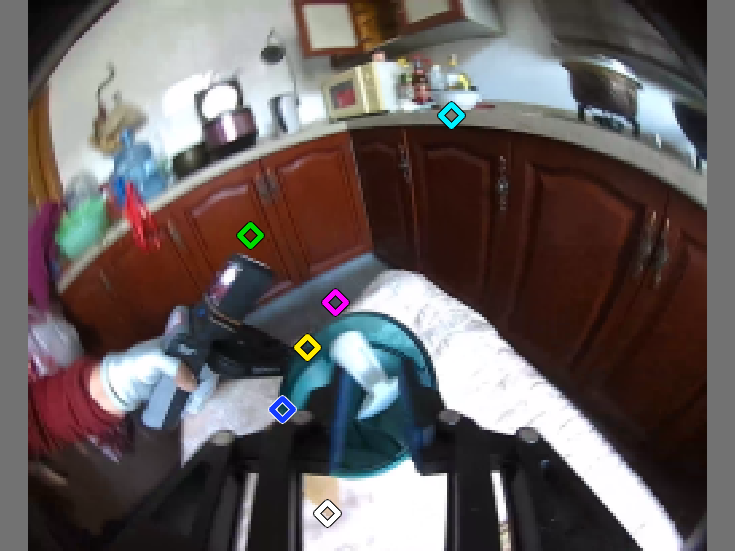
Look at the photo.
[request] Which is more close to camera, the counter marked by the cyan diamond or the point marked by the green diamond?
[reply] The counter marked by the cyan diamond is the nearer one.
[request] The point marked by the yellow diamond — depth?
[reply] It's 8.3 inches away.
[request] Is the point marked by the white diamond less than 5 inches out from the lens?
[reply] nope
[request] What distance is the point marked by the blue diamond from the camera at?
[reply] That's 7.4 inches.
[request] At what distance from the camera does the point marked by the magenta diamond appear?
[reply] Approximately 51.2 inches.
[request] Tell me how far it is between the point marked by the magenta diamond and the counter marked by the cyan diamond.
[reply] It's about 38.8 inches.
